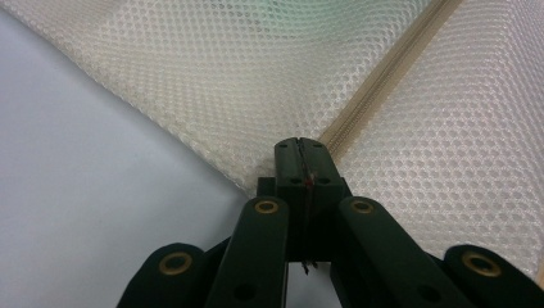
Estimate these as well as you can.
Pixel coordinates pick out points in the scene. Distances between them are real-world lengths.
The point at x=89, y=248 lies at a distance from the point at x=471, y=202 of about 139 millimetres.
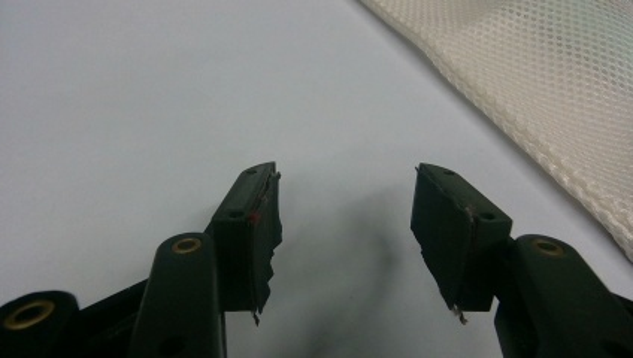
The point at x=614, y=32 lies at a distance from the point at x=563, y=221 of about 112 millimetres.
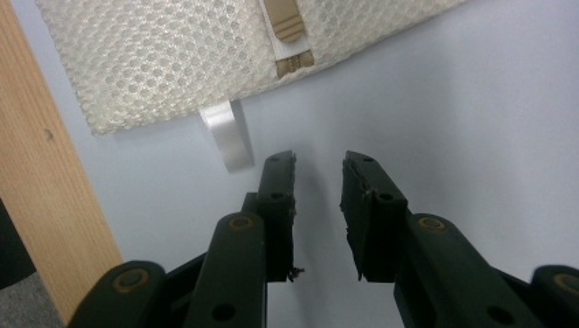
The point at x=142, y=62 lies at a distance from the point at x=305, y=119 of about 70 millimetres.
